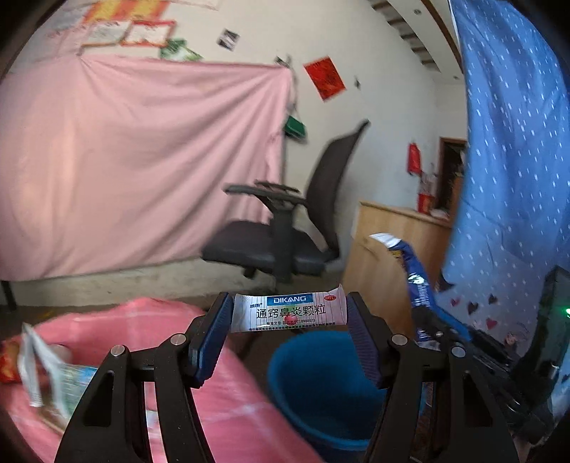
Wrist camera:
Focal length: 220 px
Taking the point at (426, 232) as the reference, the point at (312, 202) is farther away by 299mm.
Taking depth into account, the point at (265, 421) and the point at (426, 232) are 619mm apart.
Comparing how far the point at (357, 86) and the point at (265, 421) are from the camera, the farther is the point at (357, 86).
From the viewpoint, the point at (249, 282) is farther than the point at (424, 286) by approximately 1256mm.
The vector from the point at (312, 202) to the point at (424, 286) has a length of 705mm.
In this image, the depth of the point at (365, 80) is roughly 1511mm.
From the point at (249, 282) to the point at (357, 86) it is 1830mm.
